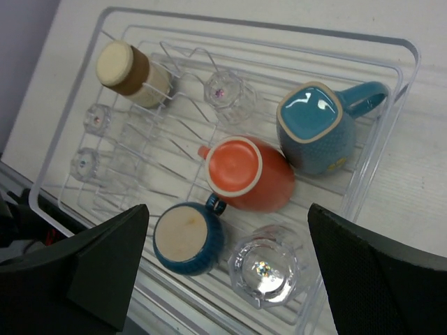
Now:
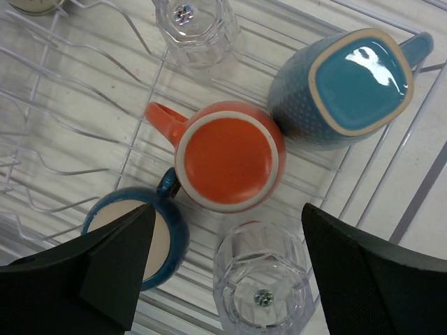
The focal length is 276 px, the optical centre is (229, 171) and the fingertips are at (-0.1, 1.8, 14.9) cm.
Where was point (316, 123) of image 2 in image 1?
[293, 143]
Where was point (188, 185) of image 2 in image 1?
[211, 182]
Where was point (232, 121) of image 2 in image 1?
[235, 142]
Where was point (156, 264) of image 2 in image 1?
[192, 251]
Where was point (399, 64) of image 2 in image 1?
[330, 97]
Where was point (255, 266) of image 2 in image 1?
[259, 245]
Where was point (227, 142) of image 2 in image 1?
[232, 154]
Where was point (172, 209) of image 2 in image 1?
[215, 219]
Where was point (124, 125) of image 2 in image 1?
[191, 169]
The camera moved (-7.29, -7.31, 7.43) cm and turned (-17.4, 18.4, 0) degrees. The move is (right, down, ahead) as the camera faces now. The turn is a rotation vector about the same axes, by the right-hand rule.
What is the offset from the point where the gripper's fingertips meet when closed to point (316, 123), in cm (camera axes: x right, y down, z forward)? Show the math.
In image 1: (293, 143)
Lens distortion: small
Corrected for the turn = (293, 143) rotated by (17.4, -18.4, 0) degrees = (204, 54)
Disparity in x = 204 - 316 = -112 px
Pixels from centre = 204 - 229 = -25 px
Depth = (focal length * move right - pixels from centre * move ahead) / disparity = (276 * (-7.29) - (-25) * 7.43) / (-112) = (-2012.04 - (-185.75)) / (-112) = -1826.29 / (-112) = 16.3 cm
Right of the camera = (x - centre x) * depth / focal length = (316 - 229) * 16.3 / 276 = 5.1 cm
Down from the camera = (y - centre y) * depth / focal length = (123 - 171) * 16.3 / 276 = -2.8 cm
Offset = (right, down, depth) - fingertips = (5.1, -2.8, 16.3) - (-0.1, 1.8, 14.9) = (5.2, -4.6, 1.4) cm
Between the fingers? no
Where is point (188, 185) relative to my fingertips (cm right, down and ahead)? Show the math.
In image 1: (211, 182)
Lens distortion: small
Corrected for the turn = (211, 182) rotated by (17.4, -18.4, 0) degrees = (114, 93)
Disparity in y = 93 - 185 = -92 px
Pixels from centre = 93 - 171 = -78 px
Depth = (focal length * move down - pixels from centre * move ahead) / disparity = (276 * (-7.31) - (-78) * 7.43) / (-92) = (-2017.56 - (-579.54)) / (-92) = -1438.02 / (-92) = 15.6 cm
Right of the camera = (x - centre x) * depth / focal length = (188 - 229) * 15.6 / 276 = -2.3 cm
Down from the camera = (y - centre y) * depth / focal length = (185 - 171) * 15.6 / 276 = 0.8 cm
Offset = (right, down, depth) - fingertips = (-2.3, 0.8, 15.6) - (-0.1, 1.8, 14.9) = (-2.2, -1.0, 0.7) cm
Between the fingers? maybe
